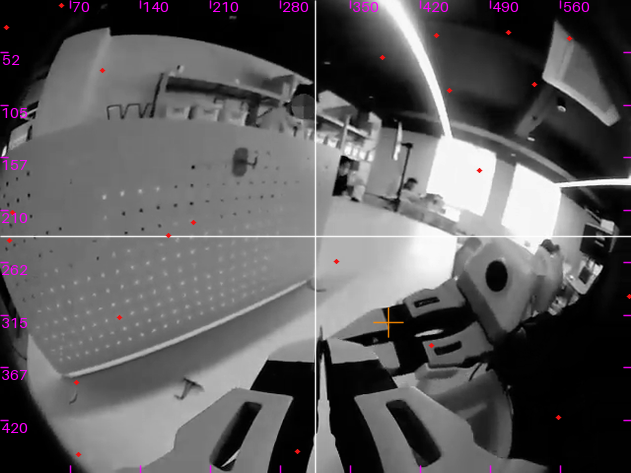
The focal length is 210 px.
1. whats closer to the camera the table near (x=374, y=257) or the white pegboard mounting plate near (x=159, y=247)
white pegboard mounting plate
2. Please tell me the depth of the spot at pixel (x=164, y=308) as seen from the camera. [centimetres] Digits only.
26.3
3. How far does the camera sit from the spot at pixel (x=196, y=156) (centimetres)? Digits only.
22.9
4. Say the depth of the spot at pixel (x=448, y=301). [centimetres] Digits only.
15.0
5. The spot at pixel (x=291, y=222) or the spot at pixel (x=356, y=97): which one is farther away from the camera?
spot at pixel (x=356, y=97)
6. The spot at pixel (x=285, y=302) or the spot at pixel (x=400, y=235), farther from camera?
spot at pixel (x=400, y=235)
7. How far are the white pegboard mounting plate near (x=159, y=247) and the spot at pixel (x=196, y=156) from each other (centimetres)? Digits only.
13.5
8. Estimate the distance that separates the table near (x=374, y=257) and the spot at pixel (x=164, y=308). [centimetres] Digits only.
76.2
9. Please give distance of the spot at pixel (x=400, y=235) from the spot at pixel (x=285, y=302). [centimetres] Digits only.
94.5
